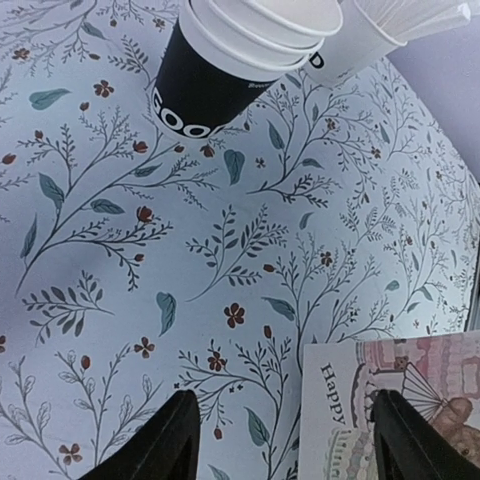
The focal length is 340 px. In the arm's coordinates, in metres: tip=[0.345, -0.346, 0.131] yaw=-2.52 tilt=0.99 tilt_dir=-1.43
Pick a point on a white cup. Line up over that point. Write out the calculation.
White cup: at (361, 44)
Where the gripper would land: (169, 382)
Gap right in the picture ~ 0.129 m
Gap up in the picture ~ 0.321 m
Picture right, in the arm's axes = (cos(yaw), sin(yaw)) = (cos(-2.52), sin(-2.52)) = (-0.813, -0.582)
Picture up, in the arm's axes = (-sin(yaw), cos(yaw)) = (0.582, -0.813)
Move = gap right * picture right + gap up * picture up = 0.129 * (-0.813, -0.582) + 0.321 * (0.582, -0.813) = (0.082, -0.336) m
Target = tip + move = (0.345, -0.346) + (0.082, -0.336) = (0.427, -0.682) m
Distance to move = sqrt(0.082**2 + (-0.336)**2) = 0.346 m
Already lined up (within 0.02 m)? 0.346 >= 0.02, so no
